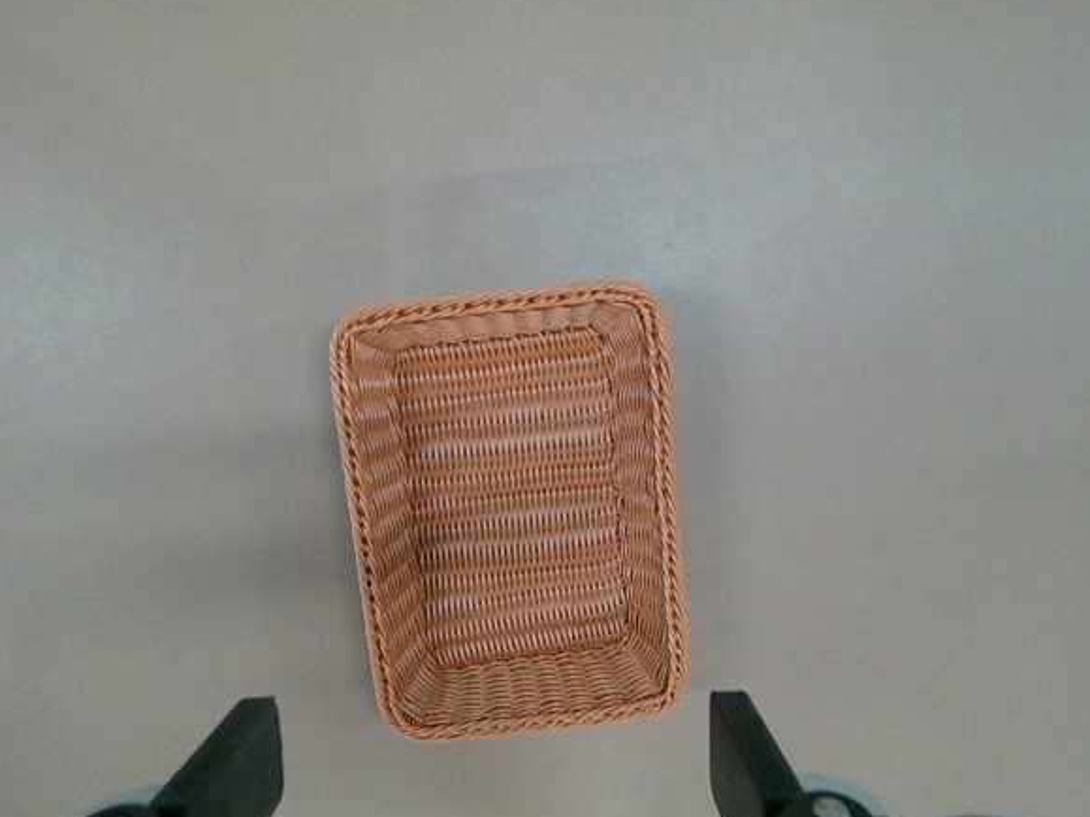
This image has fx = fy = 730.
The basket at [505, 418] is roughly 0.24 m across.
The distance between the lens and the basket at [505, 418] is 0.59 m.
